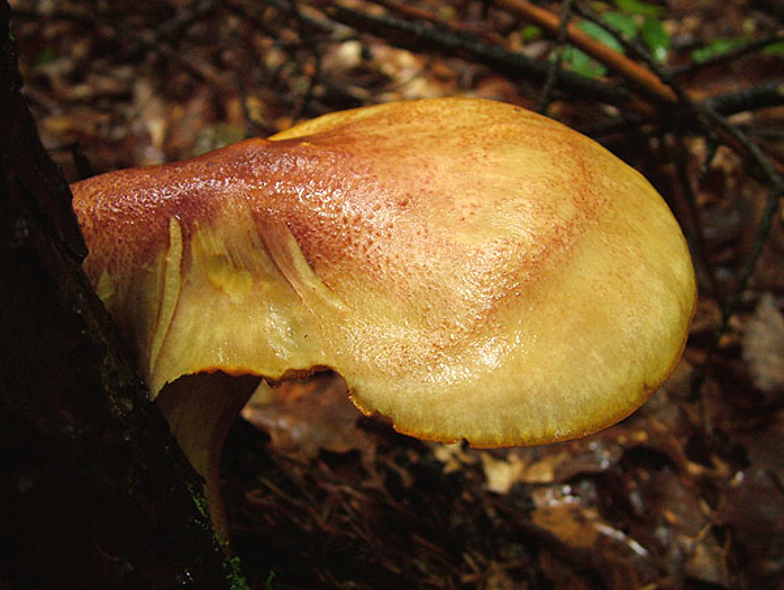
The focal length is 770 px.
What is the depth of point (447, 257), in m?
0.112
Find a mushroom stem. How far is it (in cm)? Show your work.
Location: (207, 428)
Opposite edges: (203, 374), (228, 552)
Size in the image = √((228 - 203)² + (552 - 374)²) = 180 px
Physical size ≈ 3.1 cm
Distance = focal length × physical size / size in the image = 770 × 3.1 / 180 = 13.3 cm
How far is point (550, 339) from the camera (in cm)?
10.8
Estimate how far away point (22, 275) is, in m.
0.092
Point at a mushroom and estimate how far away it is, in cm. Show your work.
Location: (396, 276)
Opposite edges: (88, 266), (694, 281)
Size in the image = √((694 - 88)² + (281 - 266)²) = 606 px
Physical size ≈ 9.0 cm
Distance = focal length × physical size / size in the image = 770 × 9.0 / 606 = 11.4 cm
